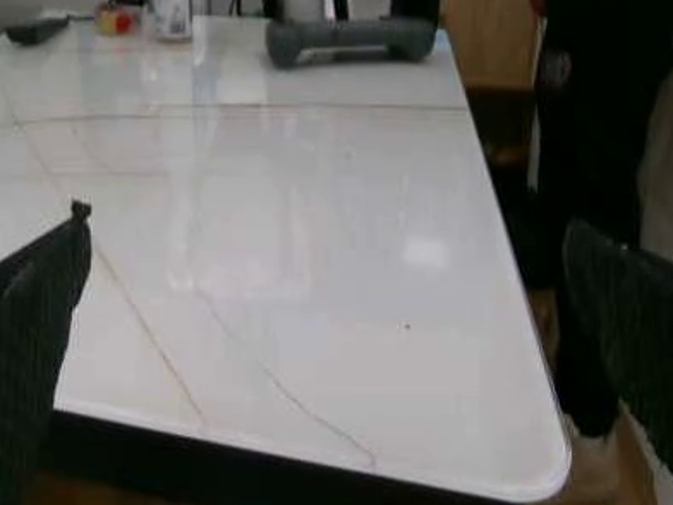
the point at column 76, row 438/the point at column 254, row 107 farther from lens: The point at column 254, row 107
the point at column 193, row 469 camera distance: 0.232 m
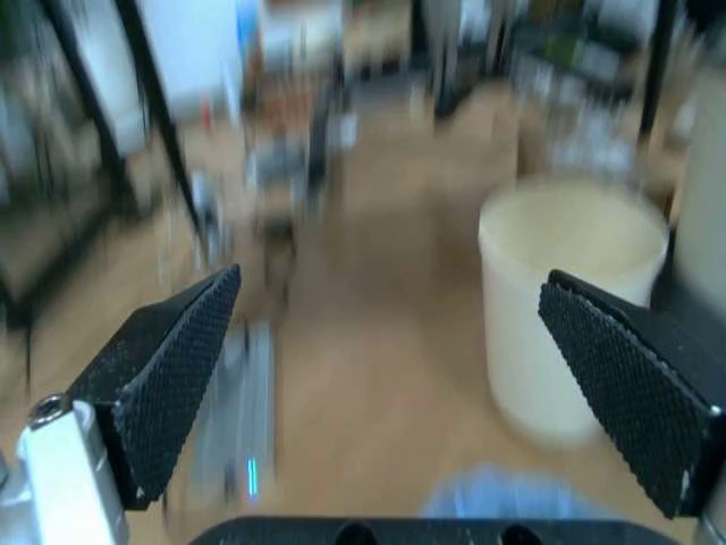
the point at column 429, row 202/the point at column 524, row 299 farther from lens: The point at column 429, row 202
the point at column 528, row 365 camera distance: 0.507 m
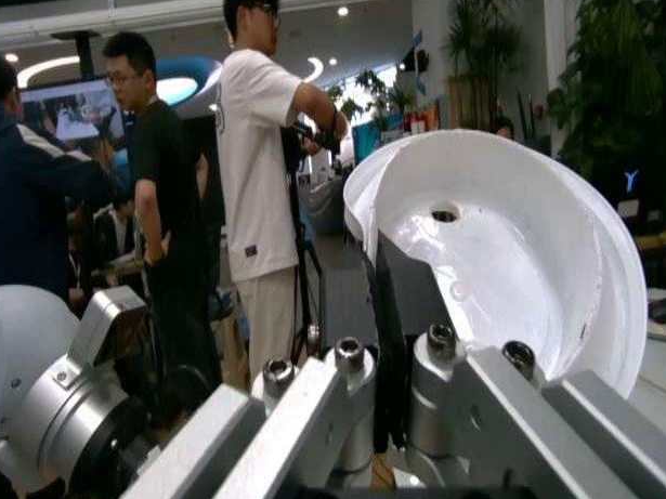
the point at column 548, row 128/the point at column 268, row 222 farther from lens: The point at column 548, row 128
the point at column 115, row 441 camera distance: 0.250 m
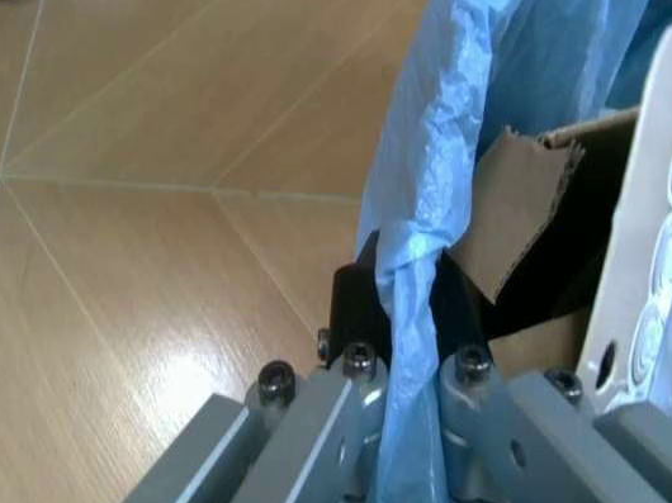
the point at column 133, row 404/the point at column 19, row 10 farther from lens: The point at column 19, row 10
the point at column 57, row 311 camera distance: 0.373 m
